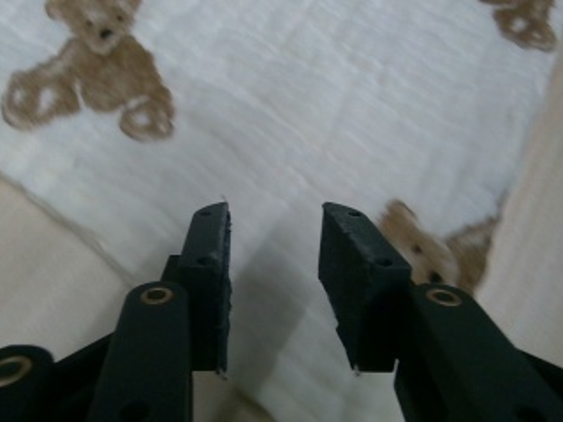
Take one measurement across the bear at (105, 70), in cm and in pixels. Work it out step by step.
True span ≈ 5.4 cm
Edge pixels: (21, 70), (157, 70)
Apparent span = 157 - 21 = 136 px
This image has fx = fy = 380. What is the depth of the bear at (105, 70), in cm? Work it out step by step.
Depth = focal length · true span / apparent span = 380 · 5.4 / 136 = 15.1 cm
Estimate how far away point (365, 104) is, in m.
0.154
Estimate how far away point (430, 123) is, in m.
0.153
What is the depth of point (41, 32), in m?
0.159
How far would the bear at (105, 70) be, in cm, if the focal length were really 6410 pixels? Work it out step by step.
Depth = focal length · true span / apparent span = 6410 · 5.4 / 136 = 254.5 cm
